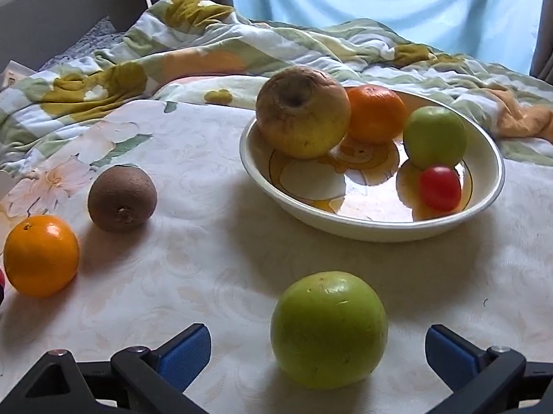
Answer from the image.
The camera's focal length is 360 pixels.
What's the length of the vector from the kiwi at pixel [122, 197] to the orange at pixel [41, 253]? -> 6.7 cm.
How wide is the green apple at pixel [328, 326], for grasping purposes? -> 5.1 cm.
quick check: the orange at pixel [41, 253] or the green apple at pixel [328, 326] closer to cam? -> The green apple.
